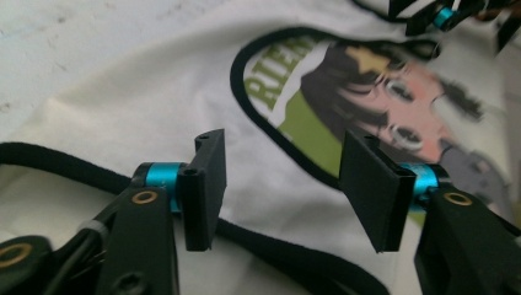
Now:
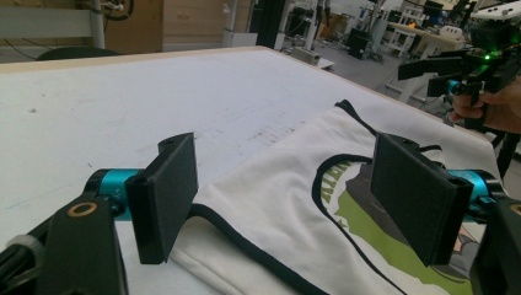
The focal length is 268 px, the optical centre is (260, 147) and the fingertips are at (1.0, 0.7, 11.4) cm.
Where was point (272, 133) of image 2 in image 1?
[198, 5]
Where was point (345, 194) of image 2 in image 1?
[298, 97]
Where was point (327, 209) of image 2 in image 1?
[268, 119]
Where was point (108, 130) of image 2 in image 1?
out of view
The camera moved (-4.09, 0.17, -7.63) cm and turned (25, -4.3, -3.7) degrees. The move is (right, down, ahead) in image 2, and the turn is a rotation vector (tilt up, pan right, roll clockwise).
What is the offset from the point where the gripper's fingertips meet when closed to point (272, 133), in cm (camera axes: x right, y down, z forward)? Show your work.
In image 1: (198, 5)
Lens distortion: small
Without the rotation = (198, 5) rotated by (-25, 4.3, 3.7) degrees = (230, 132)
Shift in x = 230 - 272 = -42 px
Pixels from centre = 230 - 260 = -30 px
Depth = (focal length × move right - pixels from centre × move ahead) / shift = (268 × (-4.09) - (-30) × (-7.63)) / (-42) = (-1096.12 - 228.9) / (-42) = -1325.02 / (-42) = 31.5 cm
Right of the camera = (x - centre x) × depth / focal length = (272 - 260) × 31.5 / 268 = 1.4 cm
Down from the camera = (y - centre y) × depth / focal length = (133 - 147) × 31.5 / 268 = -1.6 cm
Offset = (right, down, depth) - fingertips = (1.4, -1.6, 31.5) - (1.0, 0.7, 11.4) = (0.4, -2.3, 20.1) cm
Between the fingers? no
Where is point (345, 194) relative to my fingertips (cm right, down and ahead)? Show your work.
In image 1: (298, 97)
Lens distortion: small
Without the rotation = (298, 97) rotated by (-25, 4.3, 3.7) degrees = (319, 219)
Shift in x = 319 - 345 = -26 px
Pixels from centre = 319 - 260 = 59 px
Depth = (focal length × move right - pixels from centre × move ahead) / shift = (268 × (-4.09) - 59 × (-7.63)) / (-26) = (-1096.12 - (-450.17)) / (-26) = -645.95 / (-26) = 24.8 cm
Right of the camera = (x - centre x) × depth / focal length = (345 - 260) × 24.8 / 268 = 7.9 cm
Down from the camera = (y - centre y) × depth / focal length = (194 - 147) × 24.8 / 268 = 4.3 cm
Offset = (right, down, depth) - fingertips = (7.9, 4.3, 24.8) - (1.0, 0.7, 11.4) = (6.9, 3.6, 13.4) cm
Between the fingers? no
